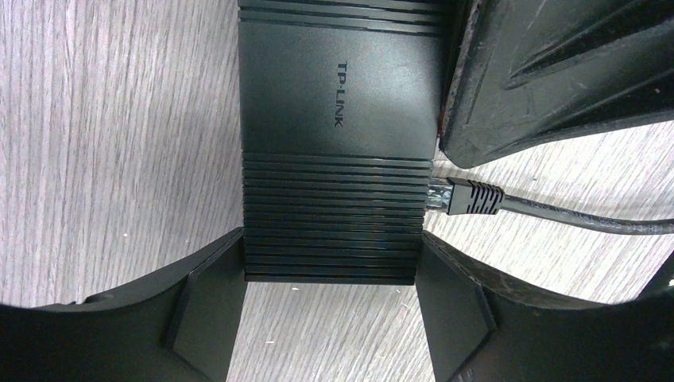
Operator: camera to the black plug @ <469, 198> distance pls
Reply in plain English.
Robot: In camera coordinates, the black plug @ <469, 198> has a depth of 13.9 cm.
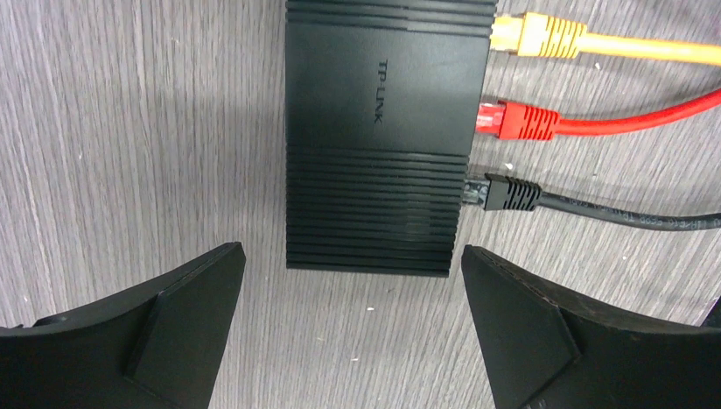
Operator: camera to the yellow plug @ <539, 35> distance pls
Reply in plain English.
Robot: In camera coordinates, the yellow plug @ <539, 35> has a depth of 12.5 cm.
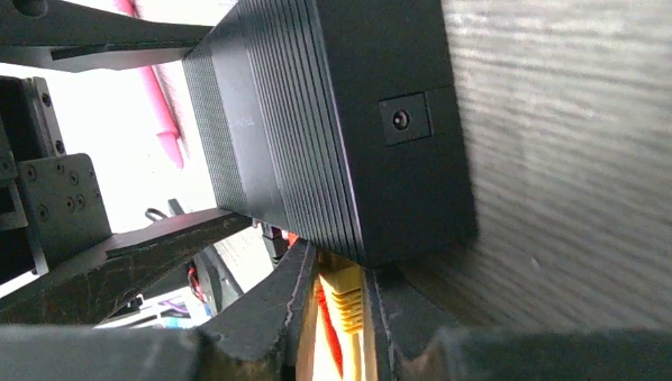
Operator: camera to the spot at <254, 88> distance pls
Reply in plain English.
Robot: In camera coordinates, the spot at <254, 88> has a depth of 13.5 cm.
